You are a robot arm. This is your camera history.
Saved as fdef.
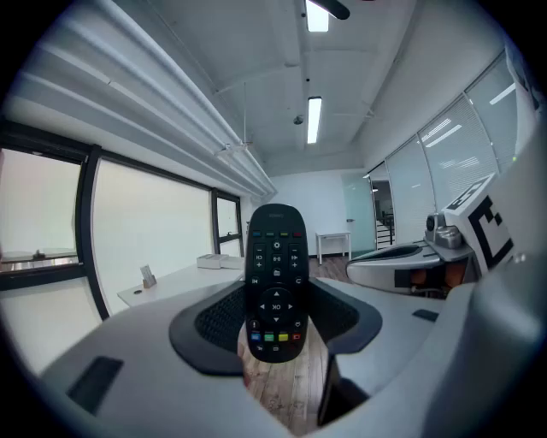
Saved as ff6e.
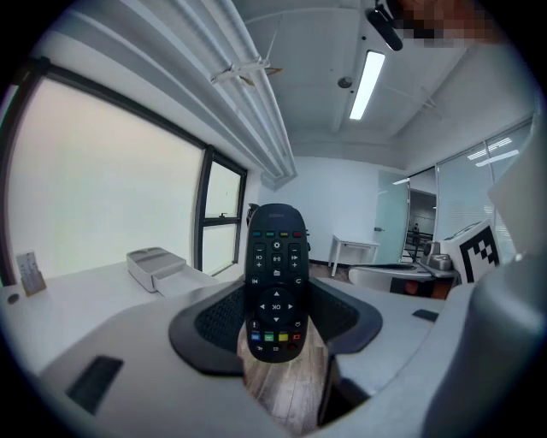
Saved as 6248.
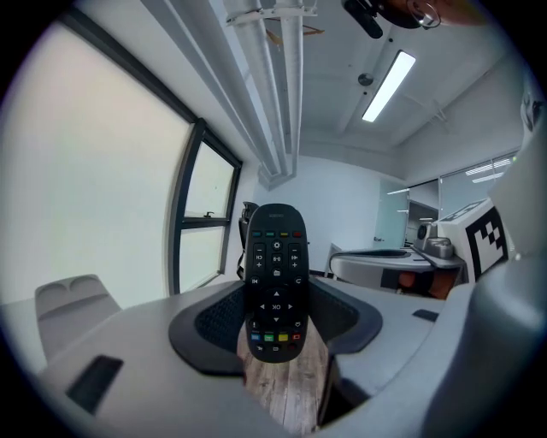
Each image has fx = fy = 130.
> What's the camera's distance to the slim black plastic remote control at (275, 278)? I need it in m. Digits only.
0.09
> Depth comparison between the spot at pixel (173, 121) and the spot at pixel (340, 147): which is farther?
spot at pixel (340, 147)
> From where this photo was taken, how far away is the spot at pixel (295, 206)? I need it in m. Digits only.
2.57
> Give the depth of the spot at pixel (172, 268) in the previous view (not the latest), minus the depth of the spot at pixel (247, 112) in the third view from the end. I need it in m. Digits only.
-1.62
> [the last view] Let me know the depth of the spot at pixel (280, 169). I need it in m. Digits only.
2.40
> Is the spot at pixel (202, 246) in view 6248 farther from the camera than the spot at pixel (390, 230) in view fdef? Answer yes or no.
no
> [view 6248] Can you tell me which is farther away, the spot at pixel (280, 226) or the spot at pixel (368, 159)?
spot at pixel (368, 159)
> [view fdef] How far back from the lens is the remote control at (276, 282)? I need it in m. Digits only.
0.09
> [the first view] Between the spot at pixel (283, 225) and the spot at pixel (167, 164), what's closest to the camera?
spot at pixel (283, 225)
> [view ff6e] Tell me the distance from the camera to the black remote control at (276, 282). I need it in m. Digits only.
0.09
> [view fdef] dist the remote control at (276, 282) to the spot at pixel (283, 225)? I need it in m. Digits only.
0.04
